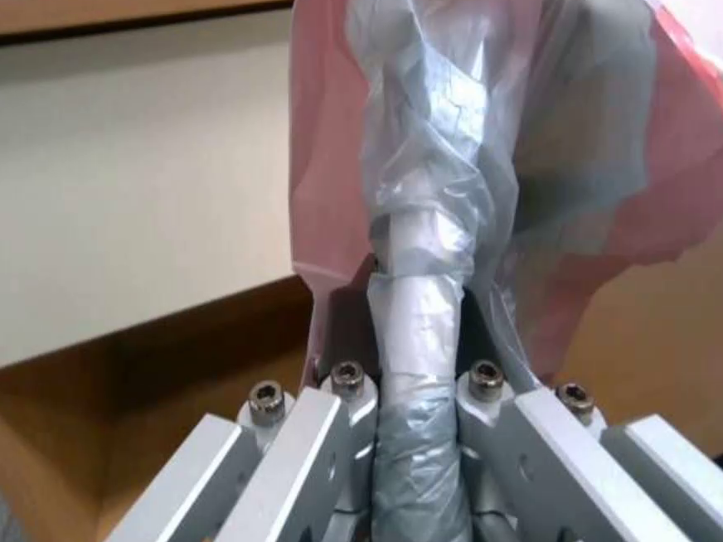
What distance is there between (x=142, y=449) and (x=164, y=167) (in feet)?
1.135

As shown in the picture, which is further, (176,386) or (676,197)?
(176,386)

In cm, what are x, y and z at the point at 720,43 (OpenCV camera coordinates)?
(73.0, -34.8, 82.6)

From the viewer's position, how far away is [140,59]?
0.737ft

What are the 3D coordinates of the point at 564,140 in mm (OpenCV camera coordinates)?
(63, -30, 126)

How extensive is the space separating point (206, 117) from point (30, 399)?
255 millimetres

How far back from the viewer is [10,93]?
0.682 ft

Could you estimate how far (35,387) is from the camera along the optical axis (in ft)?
1.141

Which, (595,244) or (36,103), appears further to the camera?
(36,103)

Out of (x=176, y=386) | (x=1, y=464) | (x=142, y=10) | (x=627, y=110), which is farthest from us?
(x=176, y=386)

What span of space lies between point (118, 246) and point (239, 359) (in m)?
0.347

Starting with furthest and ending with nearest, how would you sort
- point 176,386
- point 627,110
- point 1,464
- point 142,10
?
point 176,386 → point 1,464 → point 142,10 → point 627,110

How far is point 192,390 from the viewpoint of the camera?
0.548m

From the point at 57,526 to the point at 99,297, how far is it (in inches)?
7.62

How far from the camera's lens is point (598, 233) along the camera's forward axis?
0.437 ft

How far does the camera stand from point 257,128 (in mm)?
263

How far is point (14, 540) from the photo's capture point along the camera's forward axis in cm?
48.8

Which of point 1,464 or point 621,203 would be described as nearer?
point 621,203

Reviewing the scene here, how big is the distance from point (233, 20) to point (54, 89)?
0.329 feet

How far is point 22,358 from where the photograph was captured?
259mm

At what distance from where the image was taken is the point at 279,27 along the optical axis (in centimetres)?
24.6

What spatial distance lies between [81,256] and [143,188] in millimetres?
51

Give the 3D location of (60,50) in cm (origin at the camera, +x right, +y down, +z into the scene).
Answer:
(-15.8, -8.7, 20.9)
